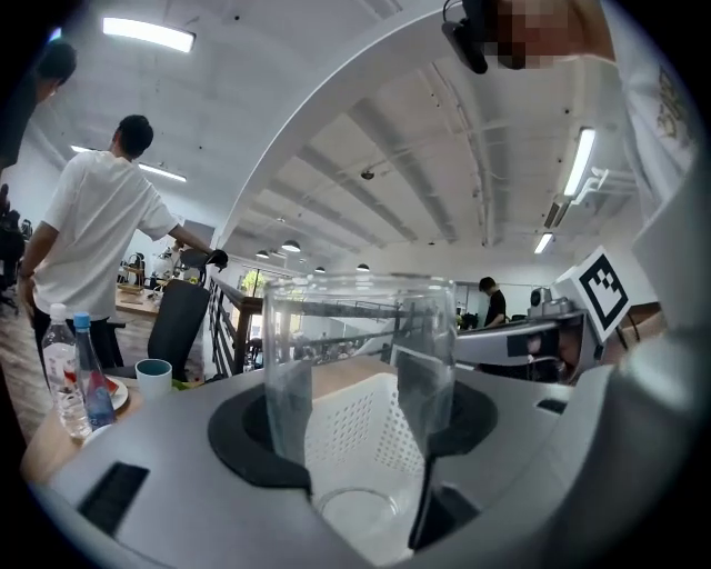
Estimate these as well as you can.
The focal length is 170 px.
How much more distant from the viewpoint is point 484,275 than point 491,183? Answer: Approx. 2.39 m
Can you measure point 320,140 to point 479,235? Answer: Approx. 5.26 m
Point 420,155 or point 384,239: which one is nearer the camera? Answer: Point 420,155
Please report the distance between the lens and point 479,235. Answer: Approx. 4.62 m
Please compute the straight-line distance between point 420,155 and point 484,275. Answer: Approx. 4.45 m
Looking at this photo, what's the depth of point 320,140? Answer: Approx. 2.50 m
